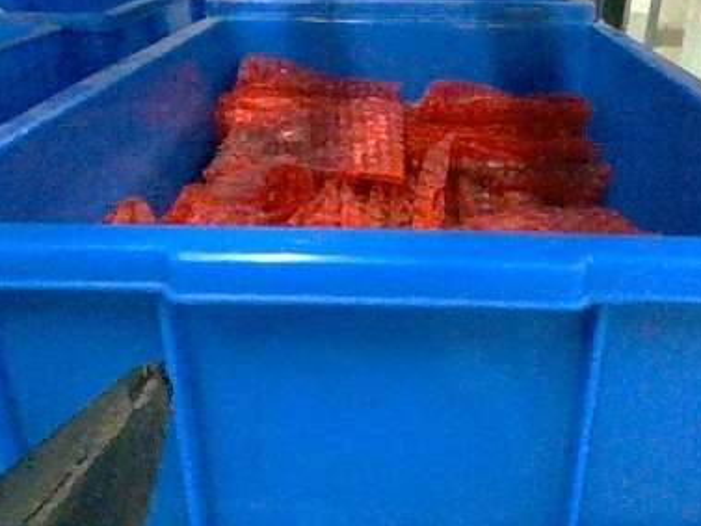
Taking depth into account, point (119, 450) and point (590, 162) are 52 cm apart.
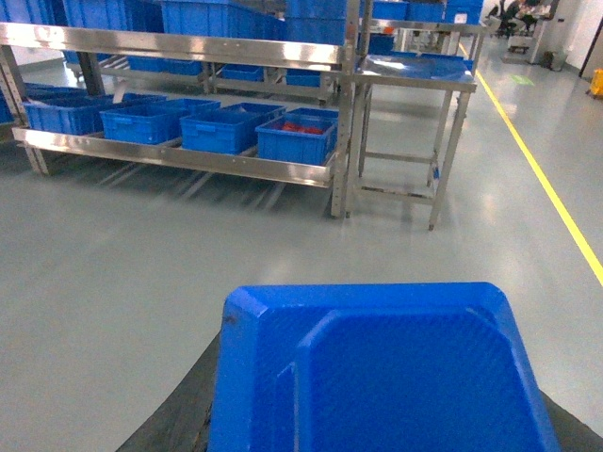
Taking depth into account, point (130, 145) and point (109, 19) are 59 cm apart.
